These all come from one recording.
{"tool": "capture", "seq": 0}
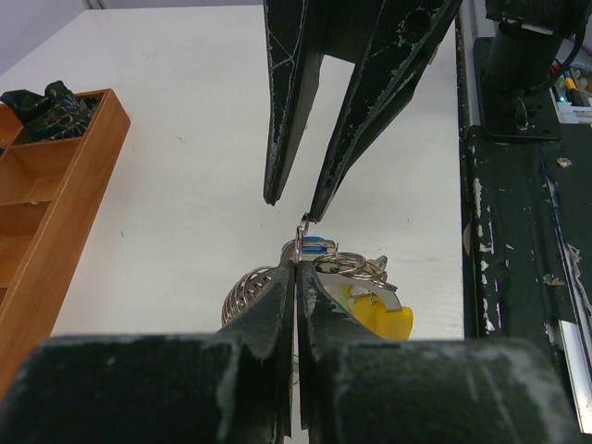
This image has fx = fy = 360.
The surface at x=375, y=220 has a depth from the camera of 0.32 m.
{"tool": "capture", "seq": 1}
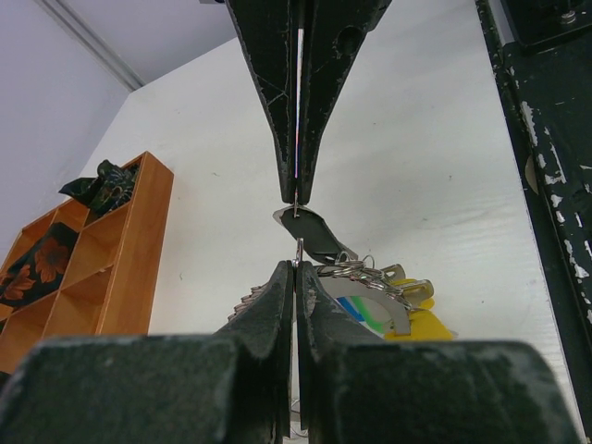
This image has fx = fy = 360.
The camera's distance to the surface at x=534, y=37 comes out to 0.29 m.
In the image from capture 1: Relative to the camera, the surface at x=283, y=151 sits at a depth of 0.14 m.
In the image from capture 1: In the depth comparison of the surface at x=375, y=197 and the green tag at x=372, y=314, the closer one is the green tag at x=372, y=314.
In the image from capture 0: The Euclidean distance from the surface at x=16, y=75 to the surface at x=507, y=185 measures 0.73 m.
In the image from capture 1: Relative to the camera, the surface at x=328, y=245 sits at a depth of 0.16 m.
